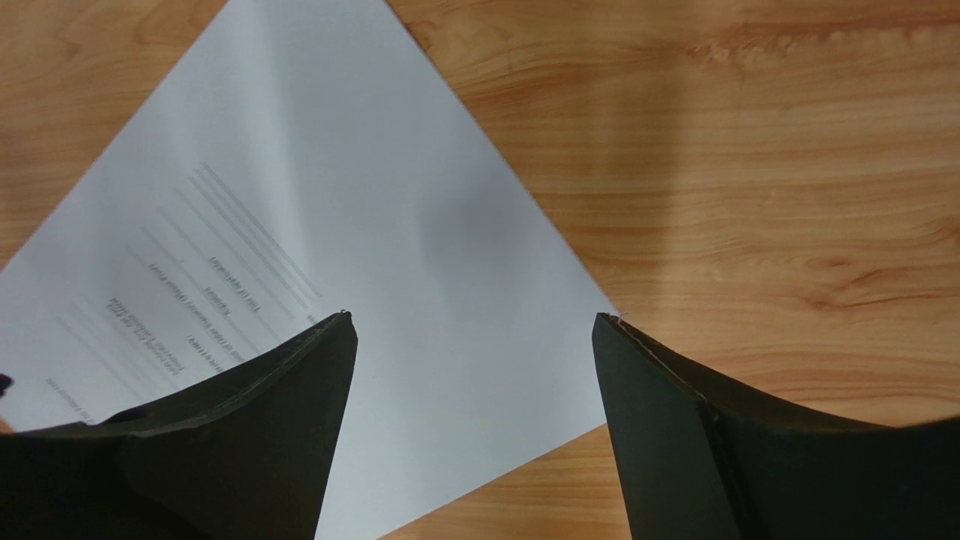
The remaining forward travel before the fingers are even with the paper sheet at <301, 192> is 5.8 centimeters.
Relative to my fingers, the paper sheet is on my left.
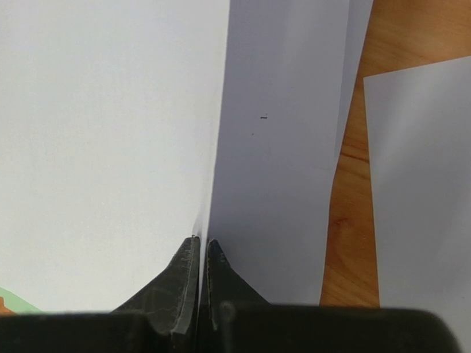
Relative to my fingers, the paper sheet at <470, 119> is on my right.
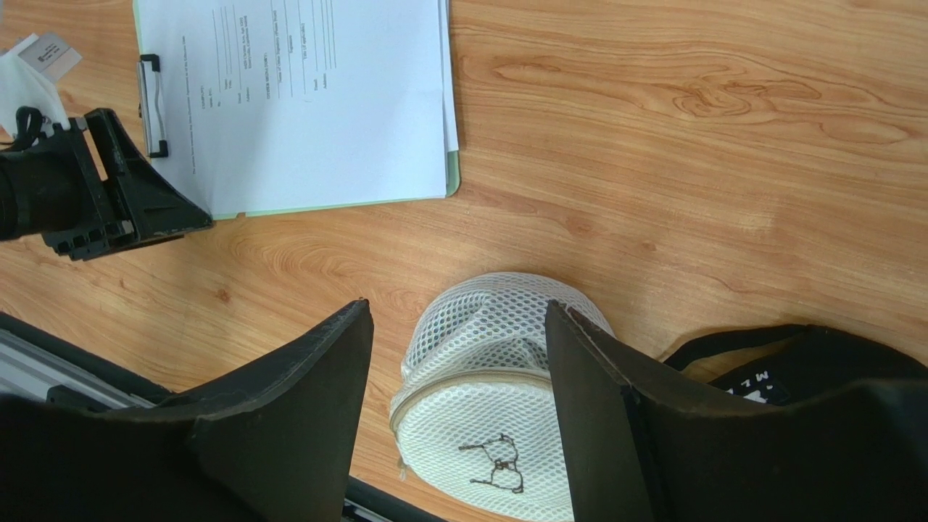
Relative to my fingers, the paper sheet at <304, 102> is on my left.
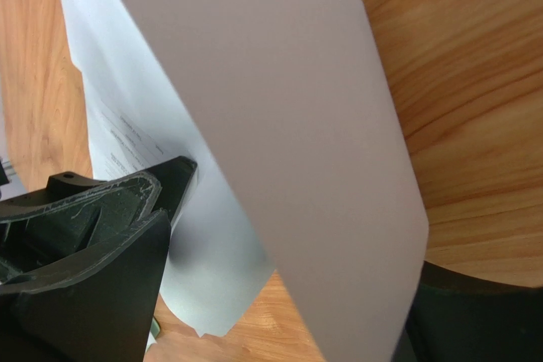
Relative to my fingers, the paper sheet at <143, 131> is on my left.
